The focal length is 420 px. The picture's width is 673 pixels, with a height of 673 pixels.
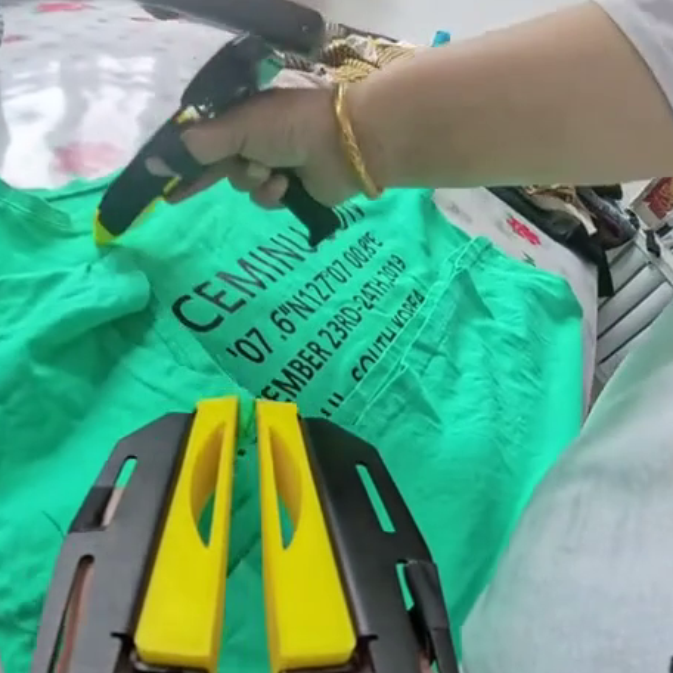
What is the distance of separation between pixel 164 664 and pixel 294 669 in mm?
22

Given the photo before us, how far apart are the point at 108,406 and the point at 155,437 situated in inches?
5.23

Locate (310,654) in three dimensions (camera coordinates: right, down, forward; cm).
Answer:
(-0.2, 5.0, 5.4)

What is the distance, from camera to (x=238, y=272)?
0.325 metres

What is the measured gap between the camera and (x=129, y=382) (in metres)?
0.216

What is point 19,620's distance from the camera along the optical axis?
110mm

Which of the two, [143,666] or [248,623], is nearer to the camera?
[143,666]

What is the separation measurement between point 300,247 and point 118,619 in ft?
1.164

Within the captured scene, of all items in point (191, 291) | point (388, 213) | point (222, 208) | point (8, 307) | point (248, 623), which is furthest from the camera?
point (388, 213)

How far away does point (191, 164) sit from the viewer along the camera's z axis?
0.223m

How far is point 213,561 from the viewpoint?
67 millimetres

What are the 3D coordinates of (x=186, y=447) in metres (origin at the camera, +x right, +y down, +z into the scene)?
(-0.036, 0.027, 0.094)

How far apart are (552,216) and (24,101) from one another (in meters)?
0.948

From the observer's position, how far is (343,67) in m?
0.864

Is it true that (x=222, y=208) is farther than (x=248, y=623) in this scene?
Yes

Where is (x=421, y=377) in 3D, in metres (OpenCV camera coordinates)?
(0.068, 0.031, 0.332)

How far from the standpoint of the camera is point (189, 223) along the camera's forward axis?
34.1 centimetres

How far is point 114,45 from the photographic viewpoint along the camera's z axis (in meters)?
0.692

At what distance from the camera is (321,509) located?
8.4cm

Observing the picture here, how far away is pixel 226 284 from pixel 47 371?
15.0 centimetres

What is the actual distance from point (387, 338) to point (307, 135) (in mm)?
179

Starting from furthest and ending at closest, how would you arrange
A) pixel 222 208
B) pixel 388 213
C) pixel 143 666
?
pixel 388 213, pixel 222 208, pixel 143 666

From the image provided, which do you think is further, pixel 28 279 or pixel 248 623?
pixel 28 279
